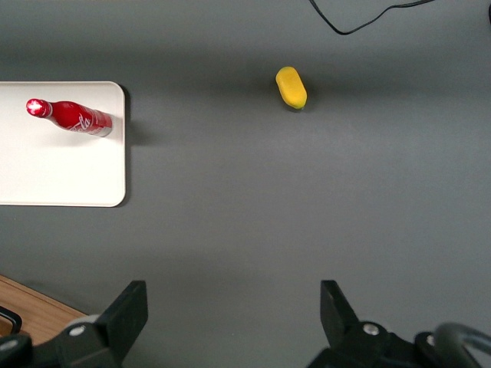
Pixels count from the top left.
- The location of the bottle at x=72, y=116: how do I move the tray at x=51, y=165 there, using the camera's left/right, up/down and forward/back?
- Right by 12.6 cm, up by 7.5 cm and back by 13.3 cm.
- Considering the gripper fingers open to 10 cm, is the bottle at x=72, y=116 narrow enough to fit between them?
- Yes.
